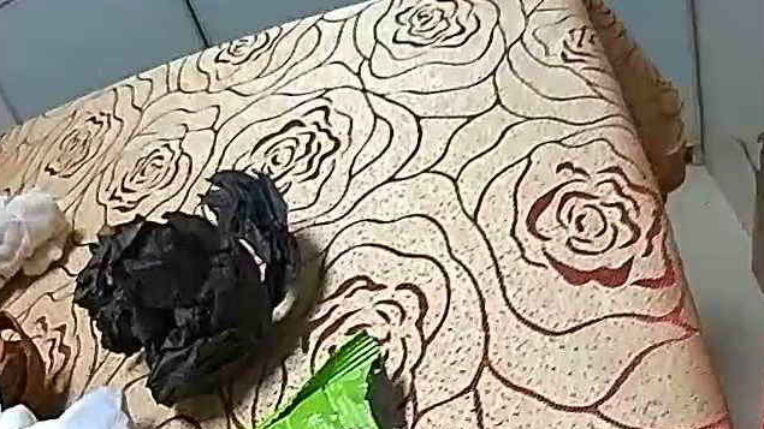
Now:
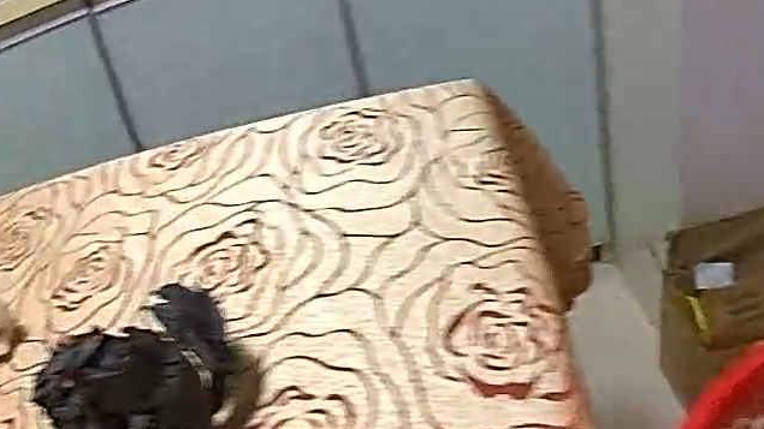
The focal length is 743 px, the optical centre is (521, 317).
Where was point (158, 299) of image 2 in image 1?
[210, 187]
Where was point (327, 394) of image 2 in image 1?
[398, 284]
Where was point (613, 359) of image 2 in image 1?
[704, 263]
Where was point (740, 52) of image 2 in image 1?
out of view
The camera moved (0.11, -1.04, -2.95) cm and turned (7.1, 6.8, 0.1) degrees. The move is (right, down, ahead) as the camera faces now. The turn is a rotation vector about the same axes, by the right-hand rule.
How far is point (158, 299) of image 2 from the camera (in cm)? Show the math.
Match in image 1: (210, 187)
Lens distortion: too large to triangulate
Depth by eye ≈ 28.3 cm
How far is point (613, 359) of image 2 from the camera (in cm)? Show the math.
Match in image 1: (704, 263)
Lens distortion: small
Without the rotation = (704, 263) rotated by (-7.1, -6.8, -0.1) degrees = (612, 355)
Parallax in y = 355 - 359 = -4 px, too small to triangulate
Depth by eye ≈ 123.7 cm
